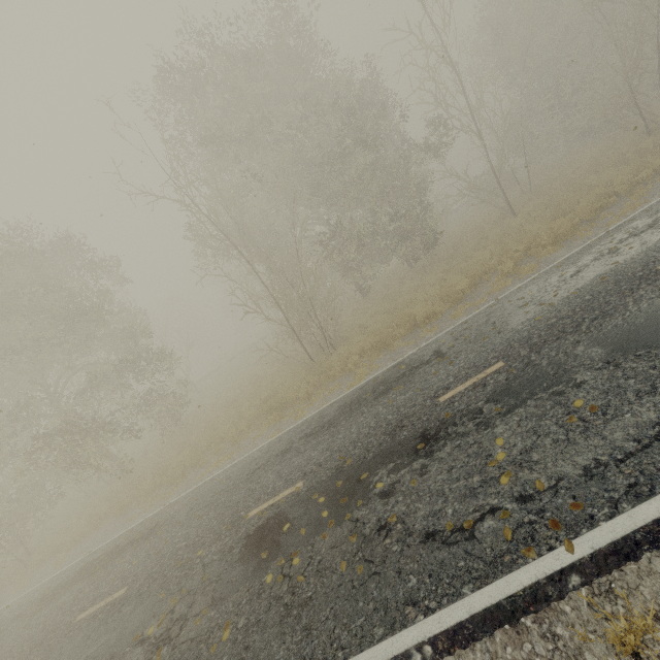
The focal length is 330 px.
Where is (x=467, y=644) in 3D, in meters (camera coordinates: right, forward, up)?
(1.39, 3.33, -3.17)

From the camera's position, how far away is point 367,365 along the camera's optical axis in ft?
39.4

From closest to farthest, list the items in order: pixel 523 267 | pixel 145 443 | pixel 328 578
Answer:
pixel 328 578 → pixel 523 267 → pixel 145 443

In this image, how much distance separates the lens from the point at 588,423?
4504mm

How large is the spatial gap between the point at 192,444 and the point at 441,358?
13809 mm

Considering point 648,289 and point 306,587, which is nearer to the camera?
point 306,587

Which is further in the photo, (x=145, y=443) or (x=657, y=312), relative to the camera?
(x=145, y=443)

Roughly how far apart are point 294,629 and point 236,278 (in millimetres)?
23475

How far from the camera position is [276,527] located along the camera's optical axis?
21.1 feet

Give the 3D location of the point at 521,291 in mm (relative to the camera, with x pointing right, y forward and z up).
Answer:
(5543, 9562, 1121)

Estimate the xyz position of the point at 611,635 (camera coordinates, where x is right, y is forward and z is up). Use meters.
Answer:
(2.31, 2.71, -2.51)

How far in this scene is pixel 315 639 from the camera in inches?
163

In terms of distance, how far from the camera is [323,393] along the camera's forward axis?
12.2 metres

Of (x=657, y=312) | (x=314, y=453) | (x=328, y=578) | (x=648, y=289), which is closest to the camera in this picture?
(x=328, y=578)

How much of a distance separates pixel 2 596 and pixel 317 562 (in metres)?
17.5

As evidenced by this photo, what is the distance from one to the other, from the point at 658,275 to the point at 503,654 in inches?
274

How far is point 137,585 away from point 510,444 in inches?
341

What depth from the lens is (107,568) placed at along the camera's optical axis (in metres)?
9.36

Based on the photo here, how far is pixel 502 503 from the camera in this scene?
13.9ft

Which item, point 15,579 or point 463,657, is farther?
point 15,579

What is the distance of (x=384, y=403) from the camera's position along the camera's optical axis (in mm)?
8305

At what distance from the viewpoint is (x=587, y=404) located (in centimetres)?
476

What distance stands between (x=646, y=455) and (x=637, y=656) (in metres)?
1.98
